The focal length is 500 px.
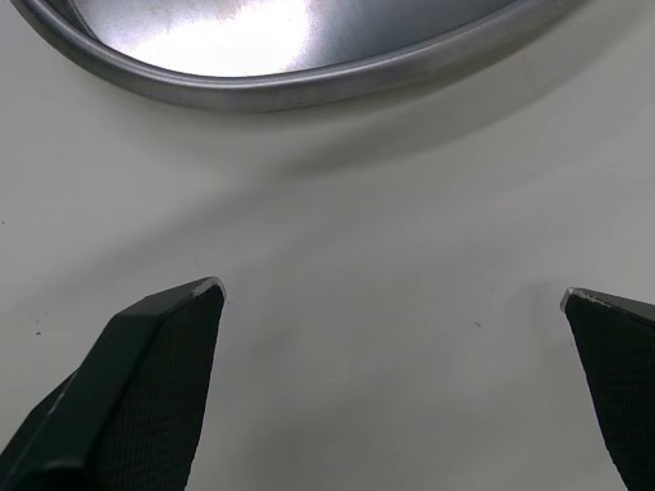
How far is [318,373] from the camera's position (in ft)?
0.359

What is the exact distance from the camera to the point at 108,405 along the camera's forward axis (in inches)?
2.34

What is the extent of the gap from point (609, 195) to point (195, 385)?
4.04 inches

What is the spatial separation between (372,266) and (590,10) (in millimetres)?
86

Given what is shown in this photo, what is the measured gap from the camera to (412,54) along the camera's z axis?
0.106 metres

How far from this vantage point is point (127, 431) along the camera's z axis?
6.1 cm

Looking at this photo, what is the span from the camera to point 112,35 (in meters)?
0.134

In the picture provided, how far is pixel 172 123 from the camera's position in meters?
0.127

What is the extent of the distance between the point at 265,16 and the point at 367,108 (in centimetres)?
3.7

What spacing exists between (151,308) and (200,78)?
0.059 m

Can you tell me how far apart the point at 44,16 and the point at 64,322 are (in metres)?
0.071

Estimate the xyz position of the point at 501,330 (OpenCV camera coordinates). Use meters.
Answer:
(0.039, 0.019, 0.111)

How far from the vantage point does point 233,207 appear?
0.401 feet

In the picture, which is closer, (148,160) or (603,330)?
(603,330)

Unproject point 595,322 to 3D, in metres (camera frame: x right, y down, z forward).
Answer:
(0.049, 0.014, 0.088)

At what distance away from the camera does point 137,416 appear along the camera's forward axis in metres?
0.064

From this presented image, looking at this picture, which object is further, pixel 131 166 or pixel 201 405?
pixel 131 166

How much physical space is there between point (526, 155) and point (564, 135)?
0.037 ft

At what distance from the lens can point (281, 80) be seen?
110 millimetres

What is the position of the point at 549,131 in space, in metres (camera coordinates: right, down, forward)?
(0.055, -0.028, 0.121)

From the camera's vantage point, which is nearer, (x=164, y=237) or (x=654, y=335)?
(x=654, y=335)
